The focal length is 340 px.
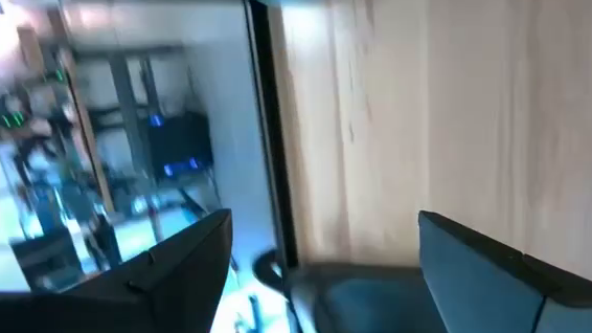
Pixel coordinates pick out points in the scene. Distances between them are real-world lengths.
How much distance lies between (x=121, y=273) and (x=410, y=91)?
22.6 centimetres

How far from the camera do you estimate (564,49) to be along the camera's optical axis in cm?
16.6

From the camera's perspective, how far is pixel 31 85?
2.799 meters

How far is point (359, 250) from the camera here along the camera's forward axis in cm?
33.6

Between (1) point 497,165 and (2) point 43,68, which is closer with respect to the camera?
(1) point 497,165

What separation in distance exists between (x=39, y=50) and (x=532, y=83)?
3.559 meters

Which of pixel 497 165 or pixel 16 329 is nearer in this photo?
pixel 16 329

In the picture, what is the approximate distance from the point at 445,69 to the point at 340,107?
104mm

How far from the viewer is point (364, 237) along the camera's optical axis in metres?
0.325

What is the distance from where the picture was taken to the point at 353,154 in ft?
1.007

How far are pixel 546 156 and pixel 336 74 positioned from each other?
0.171 meters

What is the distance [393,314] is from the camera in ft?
1.006

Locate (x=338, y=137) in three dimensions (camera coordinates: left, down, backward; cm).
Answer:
(-4.0, -2.7, -31.6)

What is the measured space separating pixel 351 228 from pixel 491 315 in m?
0.267

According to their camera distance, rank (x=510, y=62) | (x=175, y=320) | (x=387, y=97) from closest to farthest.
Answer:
(x=175, y=320)
(x=510, y=62)
(x=387, y=97)

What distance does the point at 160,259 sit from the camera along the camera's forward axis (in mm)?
71

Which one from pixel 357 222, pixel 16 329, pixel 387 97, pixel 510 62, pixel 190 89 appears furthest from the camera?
pixel 190 89

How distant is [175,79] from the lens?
9.184 ft

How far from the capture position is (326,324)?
37.1cm

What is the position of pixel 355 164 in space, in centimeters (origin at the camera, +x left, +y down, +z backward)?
(-5.4, -0.1, -30.9)

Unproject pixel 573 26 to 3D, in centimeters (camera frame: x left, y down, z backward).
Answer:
(-13.5, -6.8, -16.1)

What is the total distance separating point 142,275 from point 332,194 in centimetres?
29.2
